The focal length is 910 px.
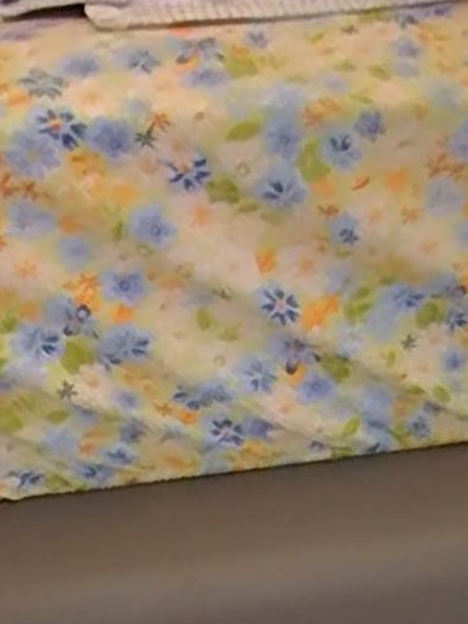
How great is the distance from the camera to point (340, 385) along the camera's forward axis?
0.510 m

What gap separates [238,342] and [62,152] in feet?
0.433

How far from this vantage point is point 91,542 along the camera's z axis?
488 millimetres

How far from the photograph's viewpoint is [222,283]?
0.463 metres

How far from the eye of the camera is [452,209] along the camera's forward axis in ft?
1.557

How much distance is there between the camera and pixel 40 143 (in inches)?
16.82

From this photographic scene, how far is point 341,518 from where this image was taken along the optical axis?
1.673ft

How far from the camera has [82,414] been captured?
0.496 m

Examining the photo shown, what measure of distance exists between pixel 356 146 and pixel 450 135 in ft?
0.156

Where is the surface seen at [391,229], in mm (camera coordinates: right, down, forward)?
(79, -40, 460)

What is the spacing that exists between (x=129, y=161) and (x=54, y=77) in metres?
0.052

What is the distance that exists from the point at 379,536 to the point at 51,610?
0.600 feet

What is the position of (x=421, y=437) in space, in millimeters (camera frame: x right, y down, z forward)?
(113, 76, 542)

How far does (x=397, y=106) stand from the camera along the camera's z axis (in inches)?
17.31

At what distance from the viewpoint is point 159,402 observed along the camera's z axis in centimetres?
48.9

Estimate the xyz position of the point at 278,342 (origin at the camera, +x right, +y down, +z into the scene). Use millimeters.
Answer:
(23, 17, 484)

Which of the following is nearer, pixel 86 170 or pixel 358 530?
pixel 86 170

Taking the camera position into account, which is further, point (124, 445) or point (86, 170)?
point (124, 445)

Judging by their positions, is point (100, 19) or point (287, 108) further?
point (100, 19)

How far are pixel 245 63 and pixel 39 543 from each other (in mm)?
273

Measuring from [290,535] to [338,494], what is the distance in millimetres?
47
